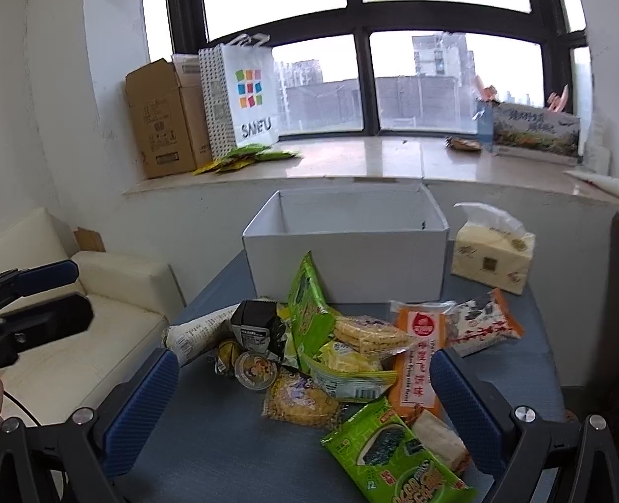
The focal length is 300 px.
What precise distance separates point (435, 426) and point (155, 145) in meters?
1.031

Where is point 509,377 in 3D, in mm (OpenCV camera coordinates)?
(240, 146, 278)

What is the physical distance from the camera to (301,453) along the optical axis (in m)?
0.249

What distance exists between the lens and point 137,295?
91.8 cm

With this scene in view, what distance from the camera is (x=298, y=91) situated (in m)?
1.080

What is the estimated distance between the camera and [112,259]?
979 mm

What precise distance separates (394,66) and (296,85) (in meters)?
0.388

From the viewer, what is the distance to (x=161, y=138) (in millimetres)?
846

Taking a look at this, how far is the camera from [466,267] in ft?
1.460

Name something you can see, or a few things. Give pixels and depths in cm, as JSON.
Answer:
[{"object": "cream sofa", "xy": [111, 298], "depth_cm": 100.8}, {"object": "box", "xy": [347, 258], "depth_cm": 41.0}, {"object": "orange packet", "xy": [420, 357], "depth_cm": 28.9}, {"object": "green packet", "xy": [396, 464], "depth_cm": 20.6}]

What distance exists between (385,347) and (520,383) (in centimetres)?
19.1

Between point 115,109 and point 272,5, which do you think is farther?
point 272,5

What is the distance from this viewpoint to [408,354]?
29.5cm

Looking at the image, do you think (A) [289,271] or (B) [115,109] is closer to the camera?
(A) [289,271]

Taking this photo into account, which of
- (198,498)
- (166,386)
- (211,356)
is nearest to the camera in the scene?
(166,386)

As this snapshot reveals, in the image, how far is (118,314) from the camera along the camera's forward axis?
2.998 ft

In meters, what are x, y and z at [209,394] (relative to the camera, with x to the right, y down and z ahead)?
(-0.121, 0.172, 0.322)

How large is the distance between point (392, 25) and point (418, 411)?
1115 mm
